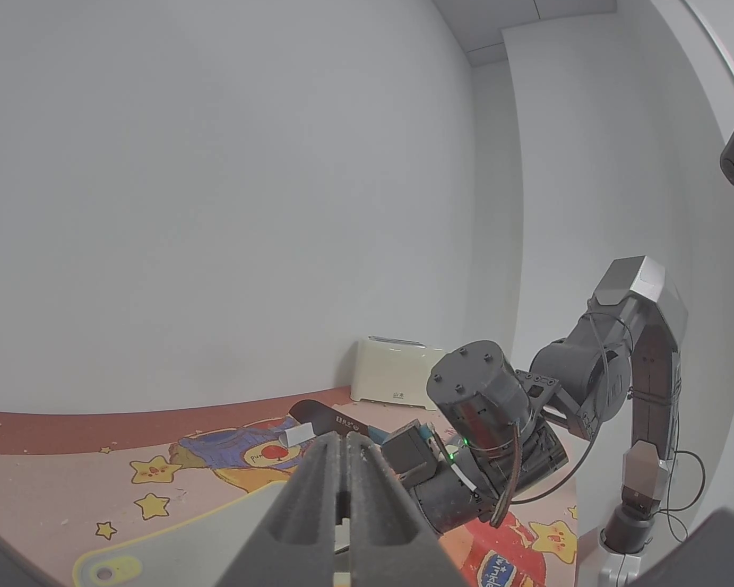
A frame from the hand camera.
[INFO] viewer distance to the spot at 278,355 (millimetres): 585
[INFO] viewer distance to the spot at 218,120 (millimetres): 427
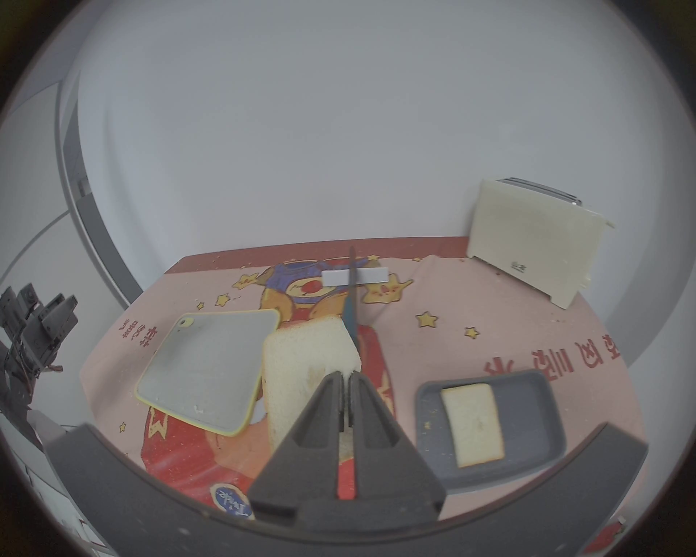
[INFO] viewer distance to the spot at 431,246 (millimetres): 400
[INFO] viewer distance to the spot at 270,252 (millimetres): 498
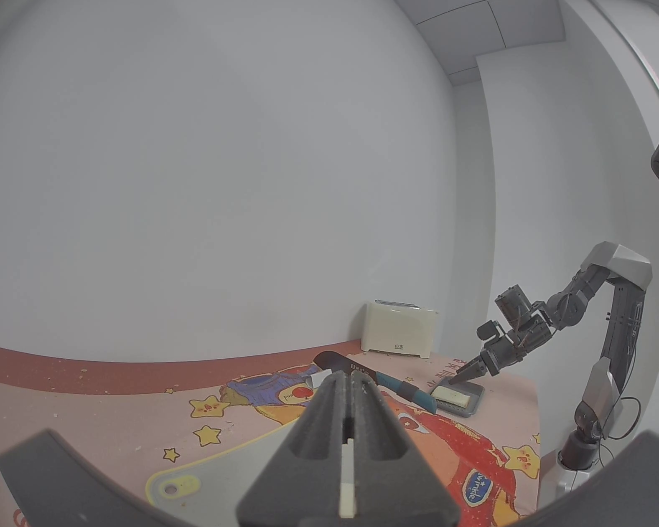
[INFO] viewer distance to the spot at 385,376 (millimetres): 363
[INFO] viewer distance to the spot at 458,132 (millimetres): 1476
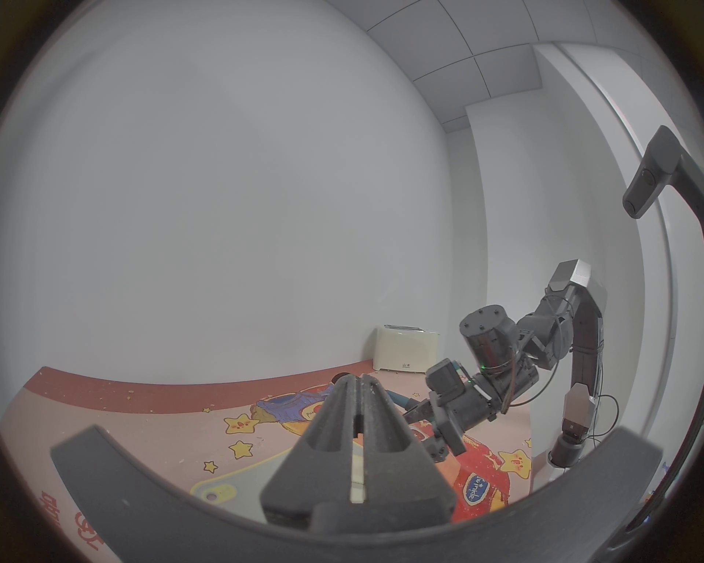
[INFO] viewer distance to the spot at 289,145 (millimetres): 495
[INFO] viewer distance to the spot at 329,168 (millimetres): 606
